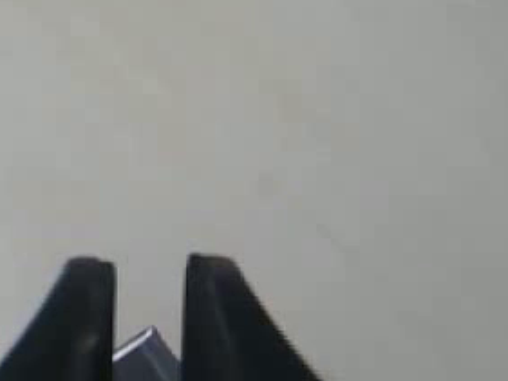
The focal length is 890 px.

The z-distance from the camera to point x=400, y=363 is 291 mm.
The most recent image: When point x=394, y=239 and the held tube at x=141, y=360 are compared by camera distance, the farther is point x=394, y=239.
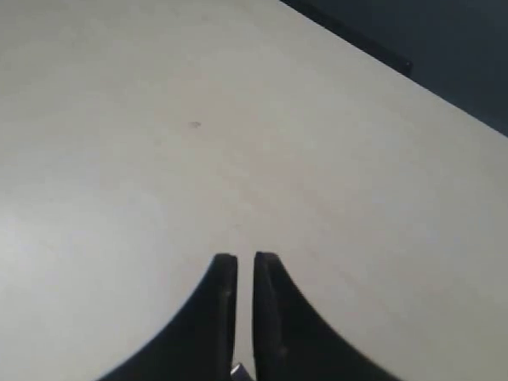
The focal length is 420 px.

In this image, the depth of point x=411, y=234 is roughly 290 mm.
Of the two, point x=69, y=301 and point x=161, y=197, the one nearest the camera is point x=69, y=301.
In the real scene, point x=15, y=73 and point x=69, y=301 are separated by 230 mm, point to point.
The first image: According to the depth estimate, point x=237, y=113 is 323 mm from the camera.
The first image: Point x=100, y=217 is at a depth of 288 mm.
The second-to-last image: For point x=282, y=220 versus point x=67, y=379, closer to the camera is point x=67, y=379.
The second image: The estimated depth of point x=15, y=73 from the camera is 364 mm.
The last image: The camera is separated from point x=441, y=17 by 649 mm.
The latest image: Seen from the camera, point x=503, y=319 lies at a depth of 258 mm.
